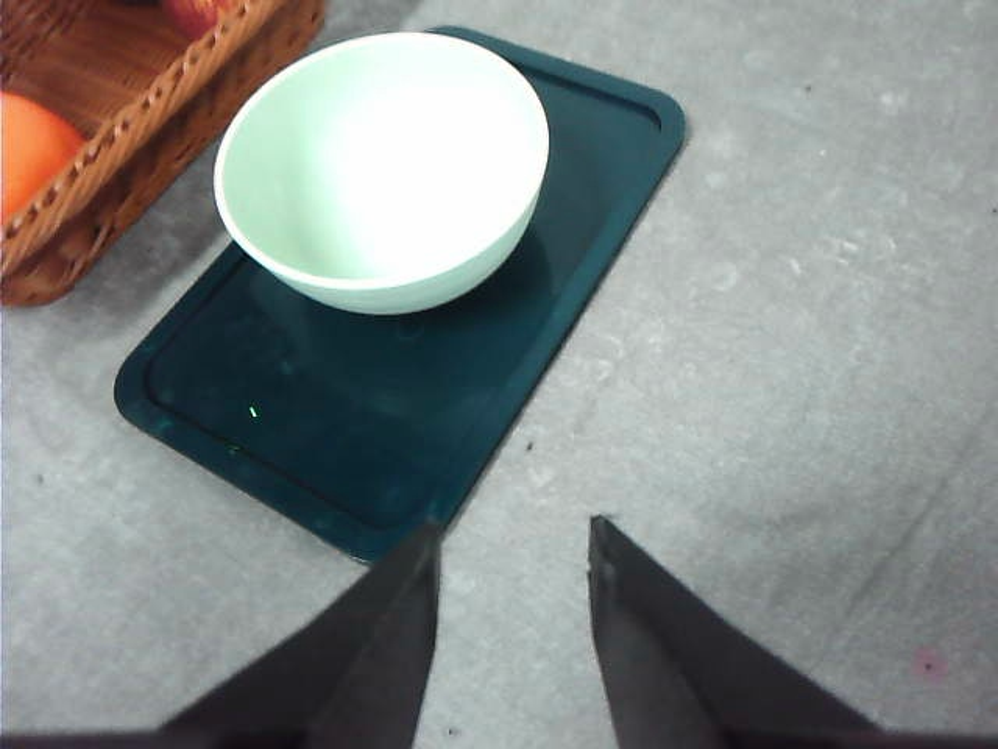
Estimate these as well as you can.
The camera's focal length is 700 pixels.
The bowl at pixel (379, 170) width? -> 134 millimetres
